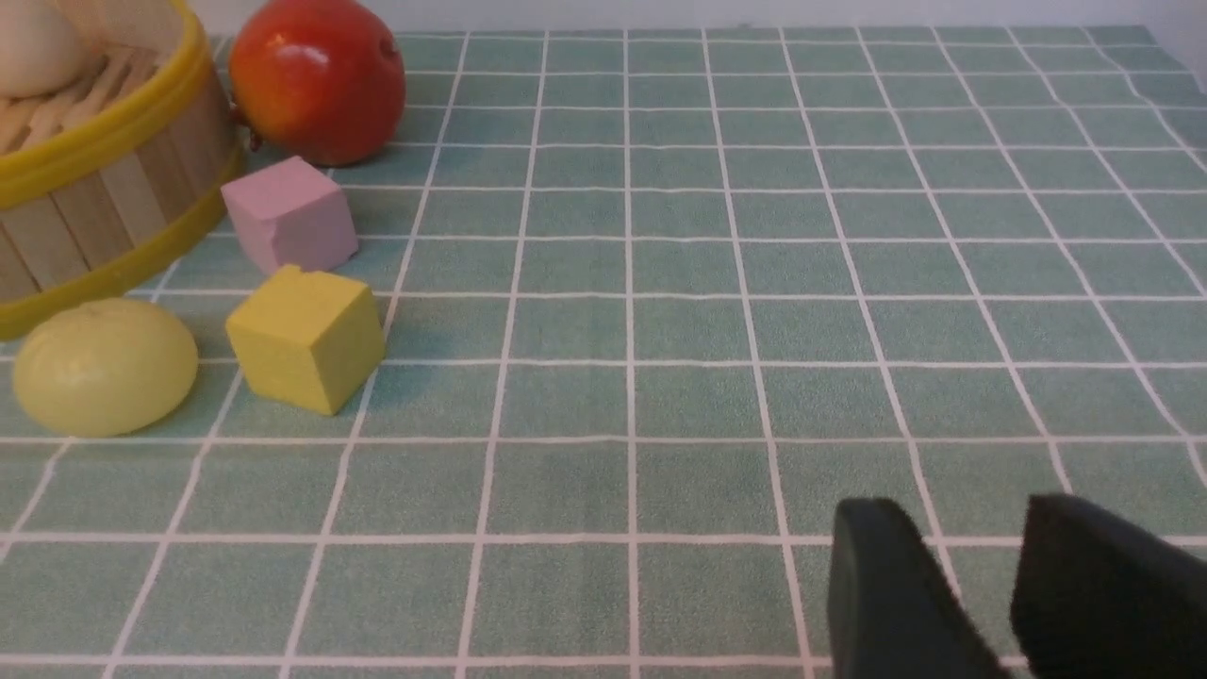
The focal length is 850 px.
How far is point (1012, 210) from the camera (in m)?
0.401
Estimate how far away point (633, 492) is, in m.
0.284
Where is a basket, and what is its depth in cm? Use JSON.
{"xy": [124, 157], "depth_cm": 33.4}
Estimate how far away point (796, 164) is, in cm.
43.1
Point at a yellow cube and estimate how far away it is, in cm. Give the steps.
Location: (304, 328)
Edges: (229, 316), (382, 359)
Apparent size = sqrt((382 - 229)^2 + (359 - 316)^2) = 159 px
Physical size ≈ 5.4 cm
Depth = focal length * physical size / apparent size = 850 * 5.4 / 159 = 28.9 cm
